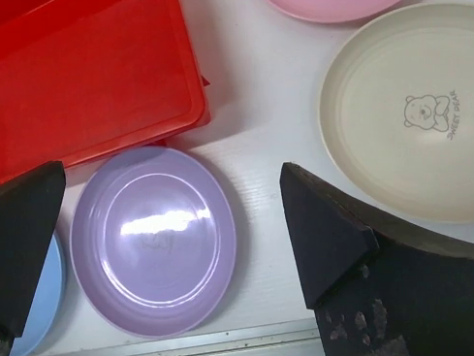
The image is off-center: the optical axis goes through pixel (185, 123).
Estimate the position of the bear drawing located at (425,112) with respect to the gripper's fingertips: three numbers x, y, z in mm, camera axes x right, y down, z forward.
[230, -30, 203]
